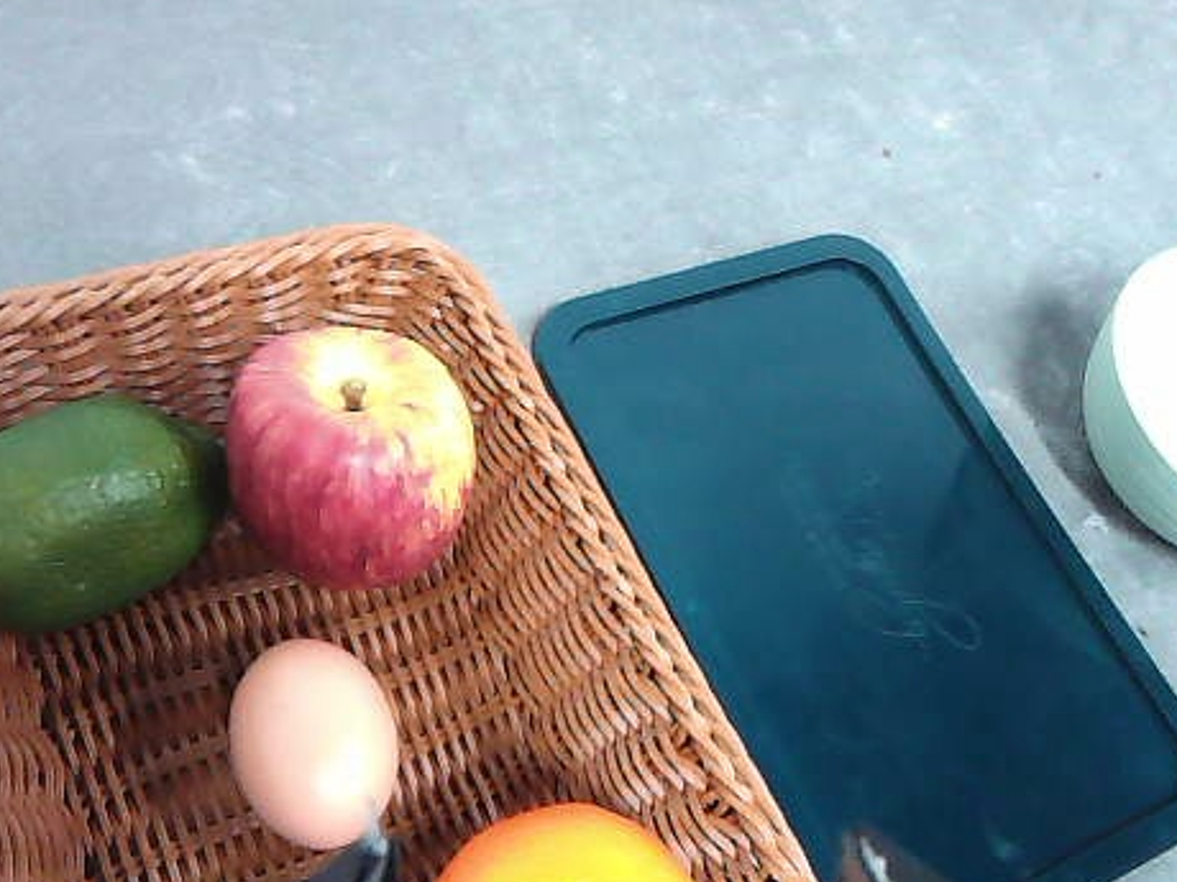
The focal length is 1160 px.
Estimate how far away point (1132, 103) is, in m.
0.588
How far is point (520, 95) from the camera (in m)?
0.496
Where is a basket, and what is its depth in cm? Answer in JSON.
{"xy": [75, 847], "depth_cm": 31.5}
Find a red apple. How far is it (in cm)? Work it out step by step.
Position in the image: (349, 425)
Endpoints: (351, 328), (351, 586)
Apparent size = 586 - 328 = 258 px
Real size ~ 7.5 cm
Distance = focal length * real size / apparent size = 1160 * 7.5 / 258 = 33.7 cm
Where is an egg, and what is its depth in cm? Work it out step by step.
Position in the image: (308, 729)
Endpoints: (313, 640), (313, 847)
Apparent size = 847 - 640 = 207 px
Real size ~ 5.6 cm
Distance = focal length * real size / apparent size = 1160 * 5.6 / 207 = 31.4 cm
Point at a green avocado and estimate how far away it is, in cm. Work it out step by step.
Position in the image: (88, 502)
Endpoints: (28, 418), (107, 609)
Apparent size = sqrt((107 - 28)**2 + (609 - 418)**2) = 207 px
Real size ~ 5.5 cm
Distance = focal length * real size / apparent size = 1160 * 5.5 / 207 = 30.8 cm
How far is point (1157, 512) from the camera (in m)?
0.451
